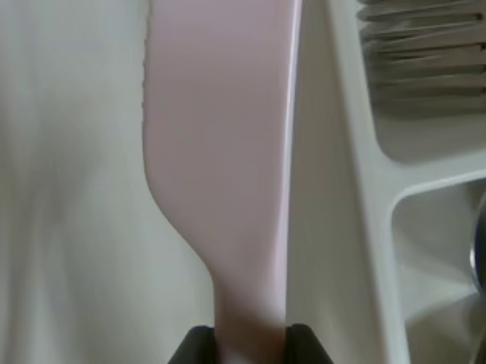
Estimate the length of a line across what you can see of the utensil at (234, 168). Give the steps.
True size ≈ 2.2 cm
Endpoints: (145, 164), (289, 171)
Apparent size = sqrt((289 - 145)^2 + (171 - 164)^2) = 144 px
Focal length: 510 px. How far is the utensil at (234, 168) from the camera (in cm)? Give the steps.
Depth = focal length * true size / apparent size = 510 * 2.2 / 144 = 7.8 cm
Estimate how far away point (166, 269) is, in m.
0.145
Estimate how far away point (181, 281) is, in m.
0.146
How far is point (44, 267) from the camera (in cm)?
13.6
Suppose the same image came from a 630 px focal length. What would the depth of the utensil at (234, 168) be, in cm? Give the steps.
Depth = focal length * true size / apparent size = 630 * 2.2 / 144 = 9.6 cm
